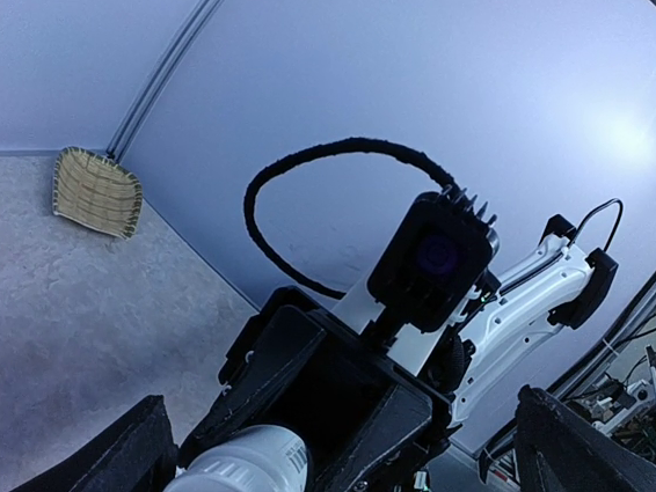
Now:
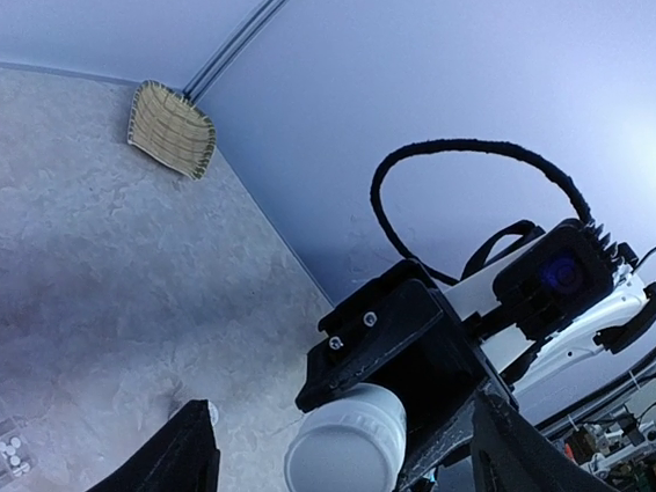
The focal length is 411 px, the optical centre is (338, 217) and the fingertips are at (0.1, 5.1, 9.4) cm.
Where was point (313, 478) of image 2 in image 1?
out of view
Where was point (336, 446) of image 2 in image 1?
out of view
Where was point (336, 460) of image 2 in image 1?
out of view
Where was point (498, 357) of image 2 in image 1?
[409, 360]
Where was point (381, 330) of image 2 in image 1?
[253, 366]
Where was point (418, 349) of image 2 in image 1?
[313, 374]
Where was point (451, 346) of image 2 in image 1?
[346, 363]
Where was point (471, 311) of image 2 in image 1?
[366, 322]
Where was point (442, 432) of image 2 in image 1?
[346, 457]
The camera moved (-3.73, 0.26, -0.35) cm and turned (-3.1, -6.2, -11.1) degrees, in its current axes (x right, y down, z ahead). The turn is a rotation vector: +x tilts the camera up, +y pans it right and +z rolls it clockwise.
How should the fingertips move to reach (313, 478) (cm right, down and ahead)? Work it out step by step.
In image 1: out of view, so can't triangulate
Depth: about 8.5 cm
Right of the camera: about -0.6 cm
Down from the camera: about 6.3 cm
From the fingertips = (right, down, depth) - fingertips = (-0.6, 6.3, 8.5) - (0.1, 5.1, 9.4) = (-0.7, 1.2, -0.9) cm
Would the fingertips close on that exact spot? yes
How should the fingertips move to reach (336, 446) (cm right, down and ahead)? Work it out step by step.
In image 1: out of view, so can't triangulate
Depth: about 8.6 cm
Right of the camera: about 0.0 cm
Down from the camera: about 5.4 cm
From the fingertips = (right, down, depth) - fingertips = (0.0, 5.4, 8.6) - (0.1, 5.1, 9.4) = (-0.1, 0.3, -0.8) cm
Would the fingertips close on that exact spot? yes
